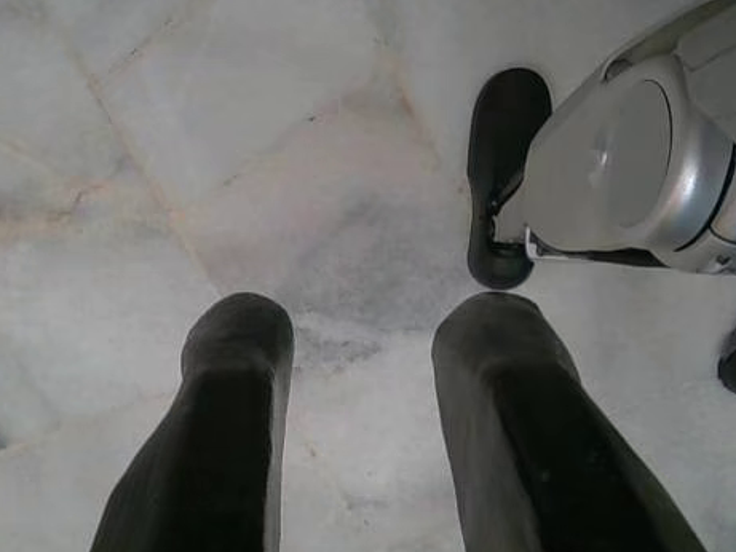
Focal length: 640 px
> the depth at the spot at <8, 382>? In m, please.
0.623 m
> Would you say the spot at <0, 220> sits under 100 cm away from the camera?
yes
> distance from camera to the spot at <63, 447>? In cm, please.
63.0 cm
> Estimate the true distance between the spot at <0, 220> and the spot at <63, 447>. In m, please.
0.239 m
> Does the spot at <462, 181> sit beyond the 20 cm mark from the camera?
yes
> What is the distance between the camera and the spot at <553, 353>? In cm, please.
8.6 cm
